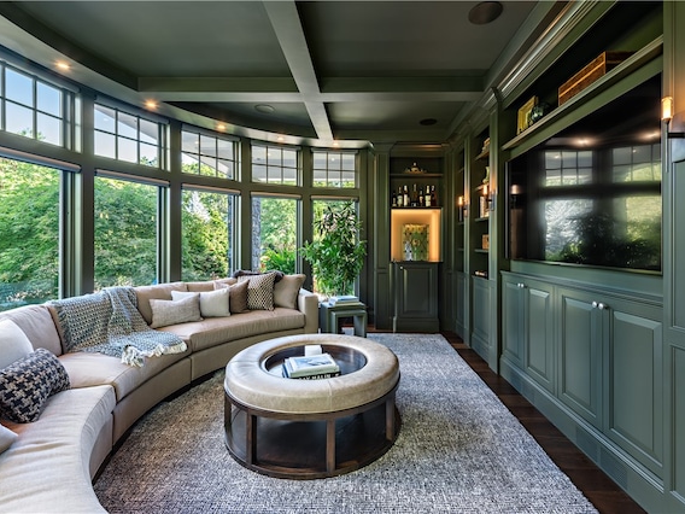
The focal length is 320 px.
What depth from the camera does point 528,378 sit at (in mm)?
2858

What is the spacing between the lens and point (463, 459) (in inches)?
77.5

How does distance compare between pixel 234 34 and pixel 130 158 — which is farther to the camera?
pixel 130 158

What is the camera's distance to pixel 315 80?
309cm

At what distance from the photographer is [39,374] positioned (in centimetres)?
162

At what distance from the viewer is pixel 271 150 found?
4.97 metres

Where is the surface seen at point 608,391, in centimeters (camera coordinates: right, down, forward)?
(153, 78, 197)

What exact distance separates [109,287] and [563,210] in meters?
4.01

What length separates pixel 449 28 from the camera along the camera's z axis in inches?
103

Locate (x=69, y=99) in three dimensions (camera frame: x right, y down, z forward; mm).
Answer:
(-2666, -1532, 3016)

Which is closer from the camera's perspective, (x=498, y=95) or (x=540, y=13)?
(x=540, y=13)

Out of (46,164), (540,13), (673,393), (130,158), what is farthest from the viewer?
(130,158)

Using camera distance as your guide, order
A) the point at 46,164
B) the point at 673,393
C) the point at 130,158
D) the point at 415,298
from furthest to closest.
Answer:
the point at 415,298, the point at 130,158, the point at 46,164, the point at 673,393

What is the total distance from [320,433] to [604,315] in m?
1.88

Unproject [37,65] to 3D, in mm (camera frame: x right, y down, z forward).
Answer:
(-2666, -1669, 2692)

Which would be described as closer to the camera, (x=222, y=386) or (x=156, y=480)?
(x=156, y=480)

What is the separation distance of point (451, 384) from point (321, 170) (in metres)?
3.67

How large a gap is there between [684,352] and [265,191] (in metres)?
4.49

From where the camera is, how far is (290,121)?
14.8ft

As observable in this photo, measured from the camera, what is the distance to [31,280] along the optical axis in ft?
9.03

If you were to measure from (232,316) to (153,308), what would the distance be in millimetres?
777

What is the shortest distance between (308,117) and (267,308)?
2600mm

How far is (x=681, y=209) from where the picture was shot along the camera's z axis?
4.95ft
